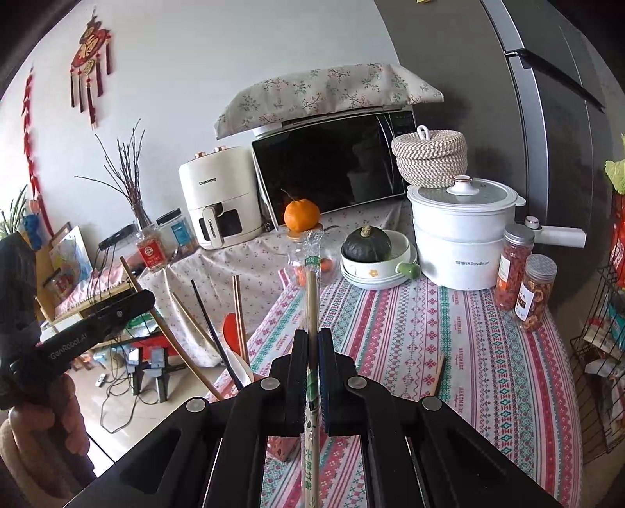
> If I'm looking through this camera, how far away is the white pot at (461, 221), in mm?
324mm
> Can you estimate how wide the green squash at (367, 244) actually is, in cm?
10cm
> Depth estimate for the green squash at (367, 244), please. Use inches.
18in
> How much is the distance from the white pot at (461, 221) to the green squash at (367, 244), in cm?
19cm
